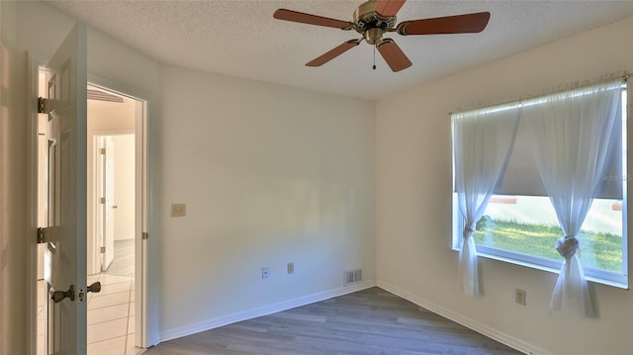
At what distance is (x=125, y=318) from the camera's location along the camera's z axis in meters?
2.96

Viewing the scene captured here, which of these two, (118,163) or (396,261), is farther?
(118,163)

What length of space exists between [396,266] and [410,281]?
260 millimetres

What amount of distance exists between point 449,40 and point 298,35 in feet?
3.67

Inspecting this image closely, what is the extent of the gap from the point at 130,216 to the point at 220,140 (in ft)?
16.2

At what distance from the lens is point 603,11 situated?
69.9 inches

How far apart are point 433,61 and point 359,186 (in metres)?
1.72

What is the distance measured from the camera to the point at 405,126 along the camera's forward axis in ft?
11.3

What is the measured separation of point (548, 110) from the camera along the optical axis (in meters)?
2.19

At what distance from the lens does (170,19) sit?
1.85 meters

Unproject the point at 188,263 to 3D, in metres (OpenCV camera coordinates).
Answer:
(-1.18, 0.79, 2.68)

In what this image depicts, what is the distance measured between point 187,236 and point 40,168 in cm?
116

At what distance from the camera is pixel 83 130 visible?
118 cm

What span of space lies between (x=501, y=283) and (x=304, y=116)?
2.53 metres

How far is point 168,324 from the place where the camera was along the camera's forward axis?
2574 millimetres

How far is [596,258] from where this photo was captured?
202cm

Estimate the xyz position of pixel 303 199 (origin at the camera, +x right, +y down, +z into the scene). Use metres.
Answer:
(-0.15, 0.25, 3.32)

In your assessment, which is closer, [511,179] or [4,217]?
[4,217]

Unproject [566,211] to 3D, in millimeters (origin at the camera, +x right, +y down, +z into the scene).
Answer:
(1782, 240, 2072)

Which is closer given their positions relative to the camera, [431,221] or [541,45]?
[541,45]

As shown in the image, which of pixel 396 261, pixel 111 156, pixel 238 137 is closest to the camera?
pixel 238 137

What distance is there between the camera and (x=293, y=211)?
326 cm

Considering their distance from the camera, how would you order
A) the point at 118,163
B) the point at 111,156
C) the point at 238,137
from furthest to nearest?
the point at 118,163
the point at 111,156
the point at 238,137
